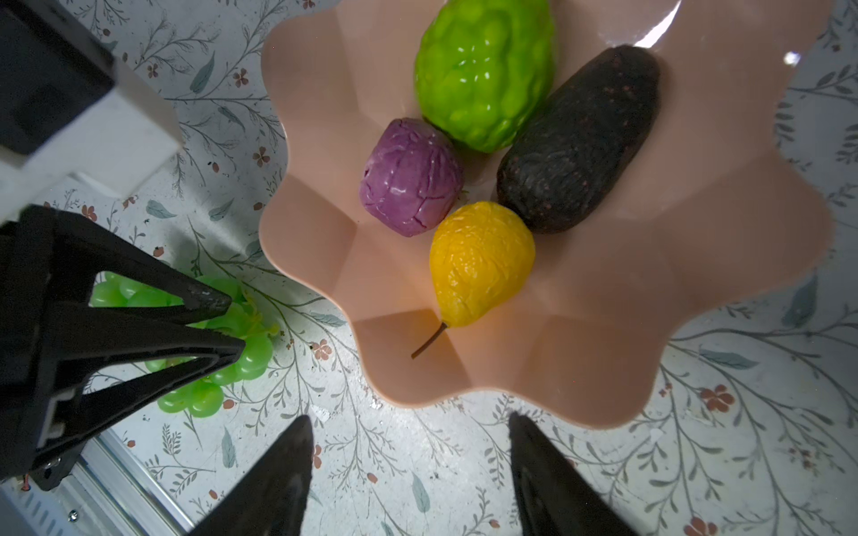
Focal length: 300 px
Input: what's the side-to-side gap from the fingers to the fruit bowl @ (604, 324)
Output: Right by 3.9 in
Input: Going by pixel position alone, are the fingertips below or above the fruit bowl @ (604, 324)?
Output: Below
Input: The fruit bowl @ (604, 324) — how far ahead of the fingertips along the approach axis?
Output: Approximately 2.4 in
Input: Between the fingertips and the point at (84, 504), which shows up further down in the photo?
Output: The point at (84, 504)
